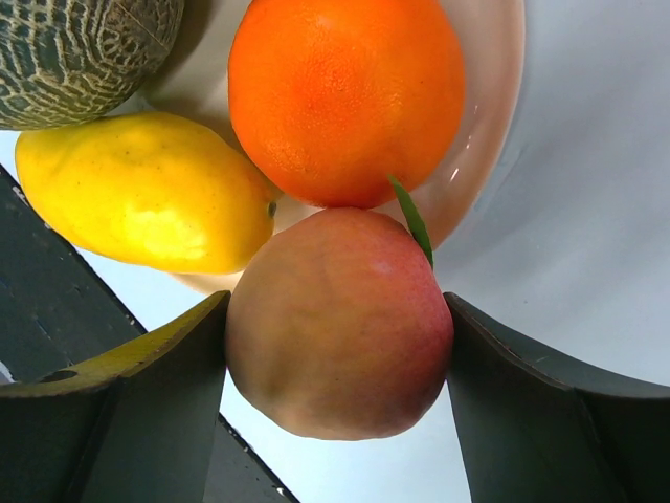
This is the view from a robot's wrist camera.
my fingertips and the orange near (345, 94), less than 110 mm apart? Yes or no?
Yes

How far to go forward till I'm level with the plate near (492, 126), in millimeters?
Close to 50 mm.

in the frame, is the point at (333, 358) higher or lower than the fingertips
In the frame, the point at (333, 358) appears lower than the fingertips.

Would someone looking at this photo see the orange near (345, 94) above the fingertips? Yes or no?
Yes.

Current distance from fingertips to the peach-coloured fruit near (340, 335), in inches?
About 1.8 in.

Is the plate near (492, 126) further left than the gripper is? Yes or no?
No

